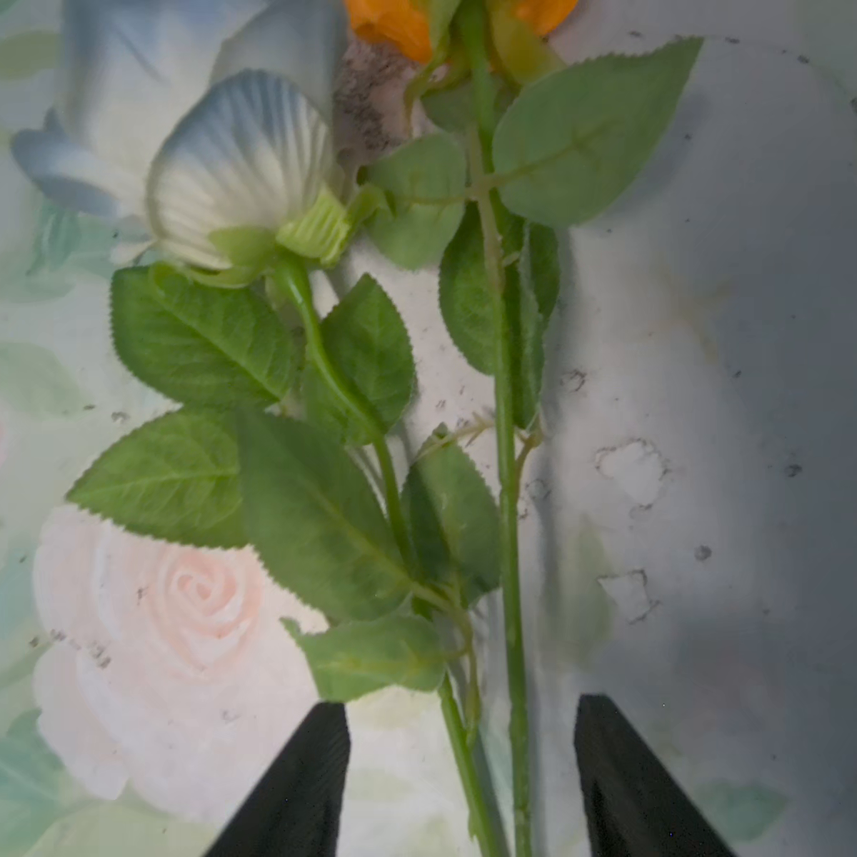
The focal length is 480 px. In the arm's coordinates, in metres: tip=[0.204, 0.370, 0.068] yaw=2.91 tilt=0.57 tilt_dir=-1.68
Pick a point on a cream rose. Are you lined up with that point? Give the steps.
Cream rose: pixel (173, 683)
Going straight down, the gripper lands at: (462, 650)
Offset right in the image ≈ -0.095 m
Offset up in the image ≈ -0.016 m
Image right, in the arm's axes = (cos(yaw), sin(yaw)) = (cos(2.91), sin(2.91)) = (-0.973, 0.230)
Image up, in the arm's axes = (-sin(yaw), cos(yaw)) = (-0.230, -0.973)
Move = offset right × image right + offset up × image up = -0.095 × (-0.973, 0.230) + (-0.016) × (-0.230, -0.973) = (0.096, -0.006) m
New position = tip + move = (0.204, 0.370) + (0.096, -0.006) = (0.300, 0.364) m
Length of the move = √(0.096² + (-0.006)²) = 0.096 m
Lined up (within 0.02 m)? 0.096 ≥ 0.02, so no
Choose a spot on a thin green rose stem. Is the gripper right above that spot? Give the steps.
Thin green rose stem: pixel (482, 168)
Going straight down, the gripper lands at: (462, 650)
Offset right in the image ≈ 0.005 m
Offset up in the image ≈ 0.116 m
Image right, in the arm's axes = (cos(yaw), sin(yaw)) = (cos(2.91), sin(2.91)) = (-0.973, 0.230)
Image up, in the arm's axes = (-sin(yaw), cos(yaw)) = (-0.230, -0.973)
Move = offset right × image right + offset up × image up = 0.005 × (-0.973, 0.230) + 0.116 × (-0.230, -0.973) = (-0.032, -0.112) m
New position = tip + move = (0.204, 0.370) + (-0.032, -0.112) = (0.172, 0.258) m
Length of the move = √((-0.032)² + (-0.112)²) = 0.116 m
Lined up (within 0.02 m)? 0.116 ≥ 0.02, so no
